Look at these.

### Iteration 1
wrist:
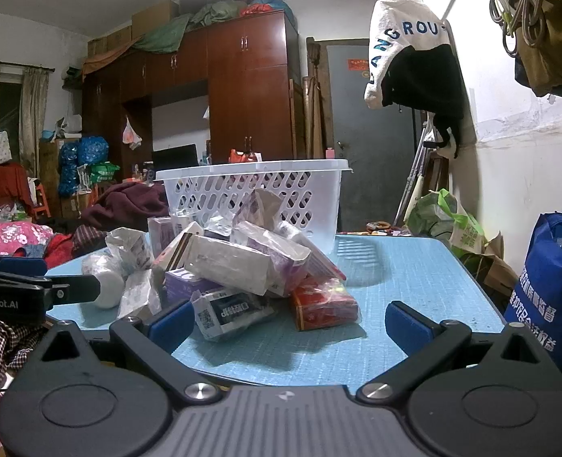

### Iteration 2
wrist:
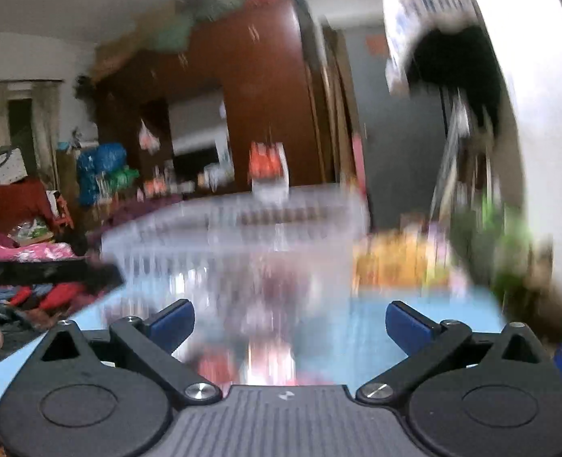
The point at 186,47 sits 247.8 cm from the camera.
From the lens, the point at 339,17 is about 242.7 cm away.
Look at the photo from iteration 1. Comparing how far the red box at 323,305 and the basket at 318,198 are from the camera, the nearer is the red box.
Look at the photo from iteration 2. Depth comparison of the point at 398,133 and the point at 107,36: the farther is the point at 107,36.
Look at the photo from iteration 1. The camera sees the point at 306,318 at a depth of 22.3 cm.
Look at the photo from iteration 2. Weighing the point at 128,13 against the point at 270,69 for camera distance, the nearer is the point at 270,69.
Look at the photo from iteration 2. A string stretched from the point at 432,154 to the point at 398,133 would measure 34.4 cm.
